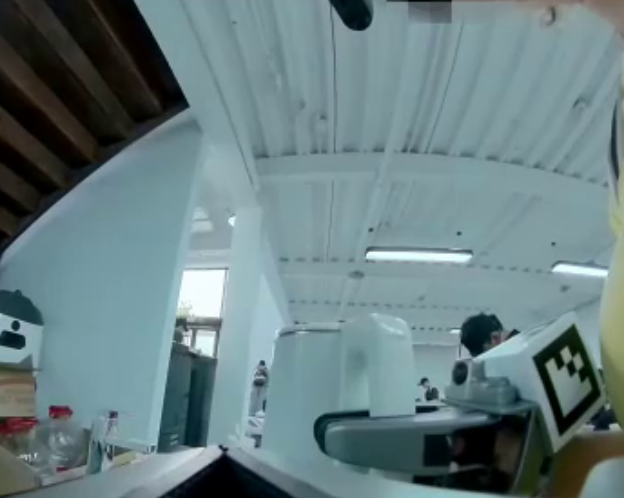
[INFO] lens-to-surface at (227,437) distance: 161 centimeters
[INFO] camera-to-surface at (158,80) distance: 148 centimeters
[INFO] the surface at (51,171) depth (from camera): 127 centimeters
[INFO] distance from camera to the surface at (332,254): 388 centimeters
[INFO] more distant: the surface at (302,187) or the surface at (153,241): the surface at (302,187)
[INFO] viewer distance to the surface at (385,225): 326 centimeters
